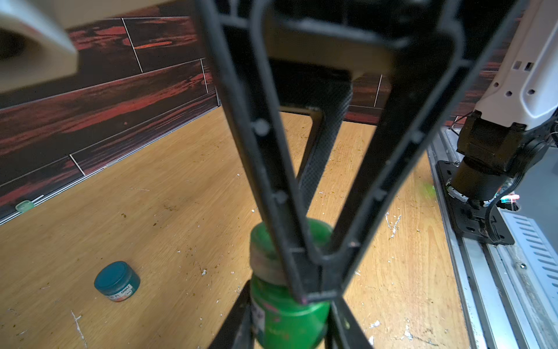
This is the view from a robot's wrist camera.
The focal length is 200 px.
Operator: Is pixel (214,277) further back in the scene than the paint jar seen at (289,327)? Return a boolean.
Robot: True
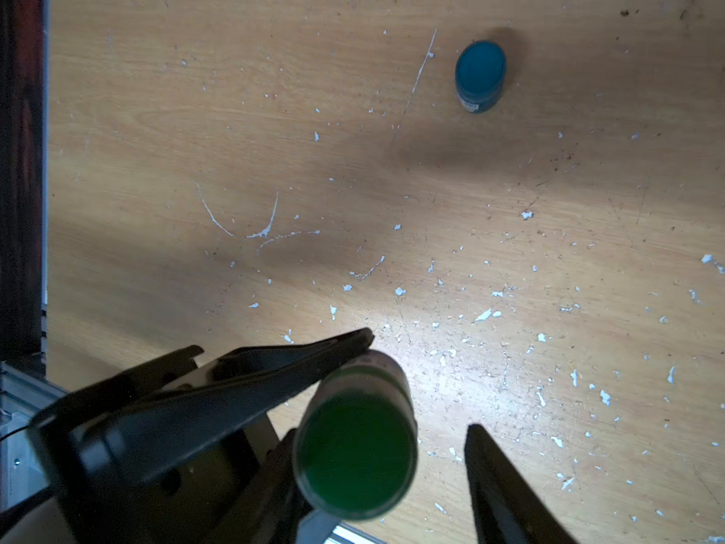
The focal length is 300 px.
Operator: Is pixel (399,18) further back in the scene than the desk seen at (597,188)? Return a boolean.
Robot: True
